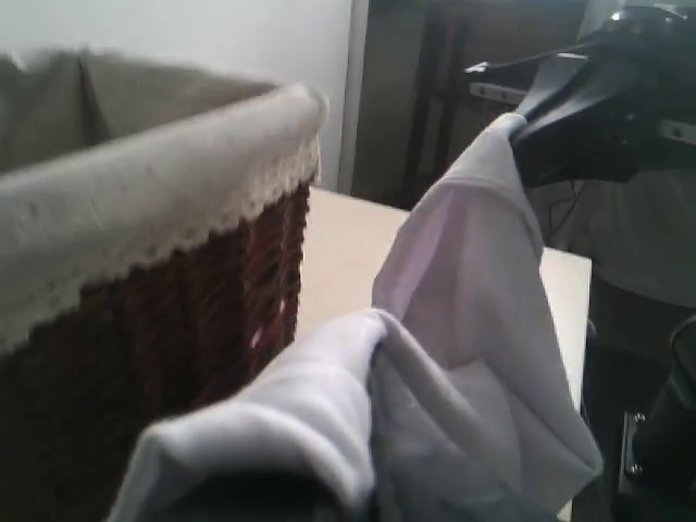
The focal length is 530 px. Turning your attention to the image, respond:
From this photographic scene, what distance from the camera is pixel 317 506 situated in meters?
0.060

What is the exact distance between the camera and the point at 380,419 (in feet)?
0.274

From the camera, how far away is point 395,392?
92 millimetres

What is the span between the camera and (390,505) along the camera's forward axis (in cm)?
6.1

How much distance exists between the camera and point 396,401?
0.089 m
